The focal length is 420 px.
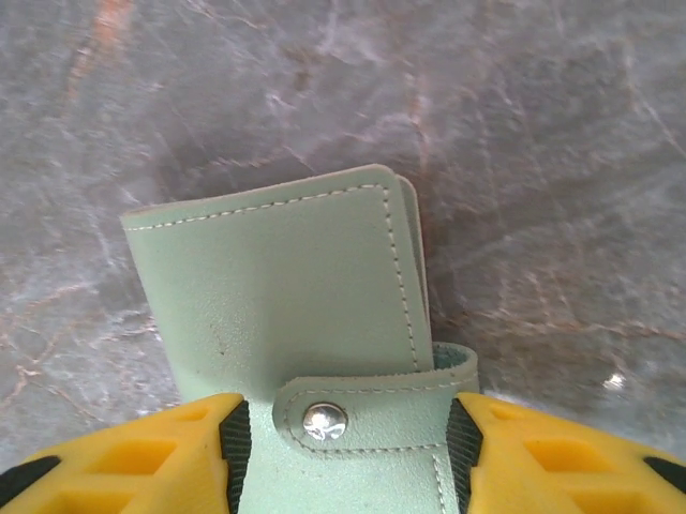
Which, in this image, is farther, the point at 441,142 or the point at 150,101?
the point at 150,101

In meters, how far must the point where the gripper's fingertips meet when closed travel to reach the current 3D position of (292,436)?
0.014

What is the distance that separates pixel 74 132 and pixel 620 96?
14.1 centimetres

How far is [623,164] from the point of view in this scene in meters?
0.078

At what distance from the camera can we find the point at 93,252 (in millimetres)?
137

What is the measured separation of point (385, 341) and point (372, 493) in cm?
4.0

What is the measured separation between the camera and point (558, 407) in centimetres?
9.6

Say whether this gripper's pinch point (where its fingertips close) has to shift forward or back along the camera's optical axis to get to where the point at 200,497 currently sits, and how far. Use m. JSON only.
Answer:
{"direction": "back", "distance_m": 0.028}

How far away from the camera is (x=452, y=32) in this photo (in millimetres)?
81

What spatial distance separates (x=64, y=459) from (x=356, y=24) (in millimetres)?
94

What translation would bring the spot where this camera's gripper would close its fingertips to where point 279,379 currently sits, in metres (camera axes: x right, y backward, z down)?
(-0.016, -0.004, -0.006)

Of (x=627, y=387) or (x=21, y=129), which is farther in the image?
(x=21, y=129)

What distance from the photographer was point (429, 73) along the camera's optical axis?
0.085 metres

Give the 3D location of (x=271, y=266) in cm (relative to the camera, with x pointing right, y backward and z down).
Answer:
(-1.6, -9.0, 0.3)

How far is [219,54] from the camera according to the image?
100 millimetres

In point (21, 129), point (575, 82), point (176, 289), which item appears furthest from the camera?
point (21, 129)

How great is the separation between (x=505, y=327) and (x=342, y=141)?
0.056 m

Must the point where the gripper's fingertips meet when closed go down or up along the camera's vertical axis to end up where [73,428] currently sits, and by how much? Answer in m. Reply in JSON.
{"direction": "down", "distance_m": 0.039}

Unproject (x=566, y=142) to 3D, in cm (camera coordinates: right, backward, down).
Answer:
(4.2, -8.0, -2.1)

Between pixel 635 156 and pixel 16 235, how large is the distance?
188 mm

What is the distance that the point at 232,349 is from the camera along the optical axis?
99mm

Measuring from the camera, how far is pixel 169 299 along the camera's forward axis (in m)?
0.100

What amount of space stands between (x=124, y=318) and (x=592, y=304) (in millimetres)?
138

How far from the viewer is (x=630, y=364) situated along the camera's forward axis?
8.7 centimetres

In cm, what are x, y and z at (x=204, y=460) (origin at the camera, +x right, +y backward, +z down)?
(-2.3, -6.7, 3.3)

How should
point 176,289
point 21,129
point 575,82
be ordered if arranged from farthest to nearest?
point 21,129, point 176,289, point 575,82

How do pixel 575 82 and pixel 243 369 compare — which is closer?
pixel 575 82
